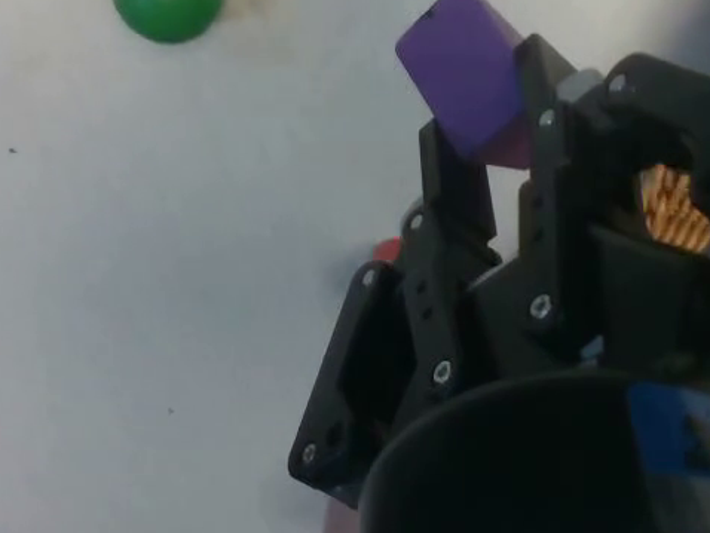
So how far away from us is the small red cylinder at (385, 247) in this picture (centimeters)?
45cm

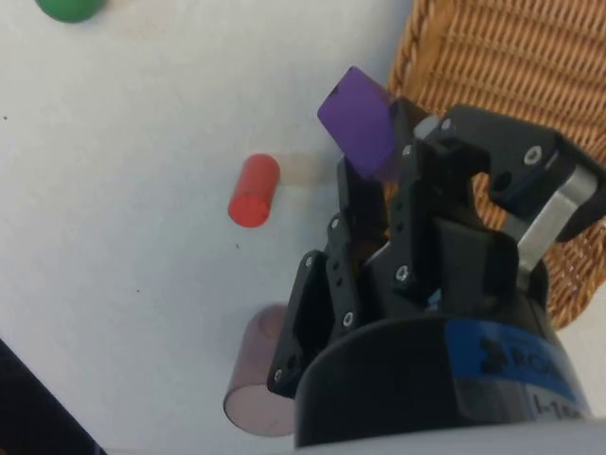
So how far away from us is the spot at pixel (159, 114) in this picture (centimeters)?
43cm

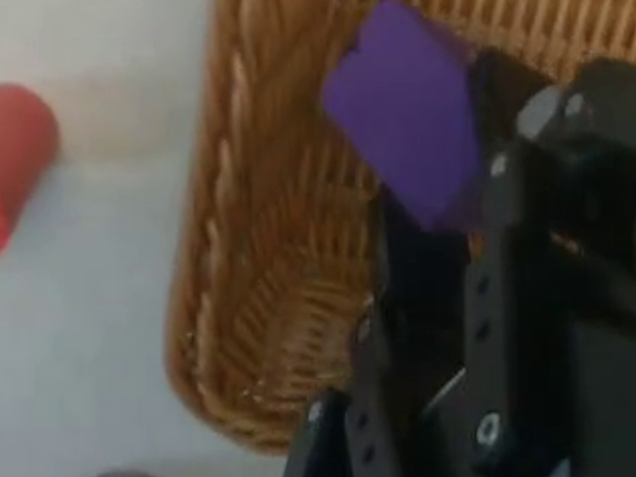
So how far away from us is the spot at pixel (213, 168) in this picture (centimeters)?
31cm

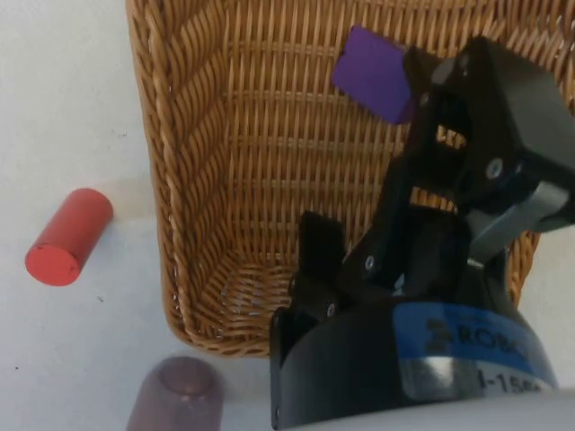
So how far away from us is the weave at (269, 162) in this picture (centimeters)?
31cm

